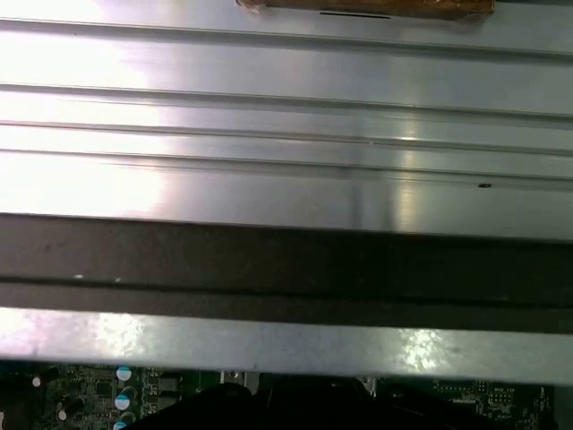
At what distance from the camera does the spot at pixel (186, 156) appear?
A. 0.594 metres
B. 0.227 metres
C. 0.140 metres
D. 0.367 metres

B

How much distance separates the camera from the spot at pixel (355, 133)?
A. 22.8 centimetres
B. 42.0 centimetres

A

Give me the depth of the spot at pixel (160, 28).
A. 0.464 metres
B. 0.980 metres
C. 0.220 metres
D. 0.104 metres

C

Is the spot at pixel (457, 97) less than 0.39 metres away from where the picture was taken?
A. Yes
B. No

A

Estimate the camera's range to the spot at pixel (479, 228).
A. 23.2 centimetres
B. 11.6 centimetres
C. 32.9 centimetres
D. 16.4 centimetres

A

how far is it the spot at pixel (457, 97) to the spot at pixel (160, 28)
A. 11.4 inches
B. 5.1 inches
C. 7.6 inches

C

